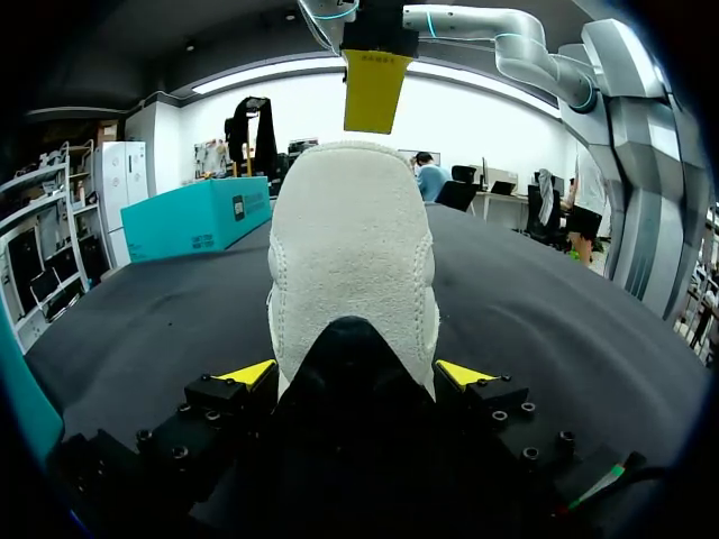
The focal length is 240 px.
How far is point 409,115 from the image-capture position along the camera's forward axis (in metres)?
2.629

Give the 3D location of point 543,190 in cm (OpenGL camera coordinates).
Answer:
(200.4, 92.1, -186.2)

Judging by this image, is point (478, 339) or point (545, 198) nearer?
point (478, 339)

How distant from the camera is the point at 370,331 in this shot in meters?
0.073

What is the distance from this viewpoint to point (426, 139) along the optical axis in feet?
9.068

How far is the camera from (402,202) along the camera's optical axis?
0.076m

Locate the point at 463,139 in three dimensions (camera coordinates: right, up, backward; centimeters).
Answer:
(151.9, 195.2, -276.5)

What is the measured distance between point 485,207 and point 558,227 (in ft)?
3.455

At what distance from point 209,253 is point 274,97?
3.262 m

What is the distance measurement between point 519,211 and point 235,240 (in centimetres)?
449.7

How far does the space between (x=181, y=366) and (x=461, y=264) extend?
32.7 cm

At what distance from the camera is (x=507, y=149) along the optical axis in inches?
110.33

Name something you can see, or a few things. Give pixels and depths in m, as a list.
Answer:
- shoe (351, 258): 0.075 m

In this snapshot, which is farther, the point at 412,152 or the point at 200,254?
the point at 412,152

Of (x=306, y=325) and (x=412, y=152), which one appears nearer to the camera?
(x=306, y=325)

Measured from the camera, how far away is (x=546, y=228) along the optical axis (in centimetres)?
201.7

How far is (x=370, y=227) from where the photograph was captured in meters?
0.075

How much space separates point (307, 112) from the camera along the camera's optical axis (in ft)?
8.408
